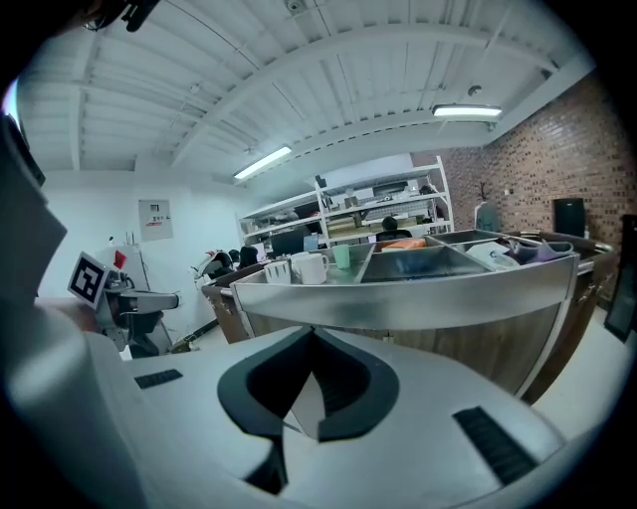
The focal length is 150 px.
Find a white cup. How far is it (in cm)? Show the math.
Pixel: (277, 270)
Endpoints: (265, 275), (290, 271)
Size in the image = √((290 − 265)² + (275 − 271)²) = 25 px
Actual size ≈ 7.5 cm
Distance = focal length × actual size / size in the image = 150 × 7.5 / 25 = 45.0 cm
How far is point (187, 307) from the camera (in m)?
1.764
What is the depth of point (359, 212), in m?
2.335
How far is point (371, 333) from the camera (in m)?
0.213
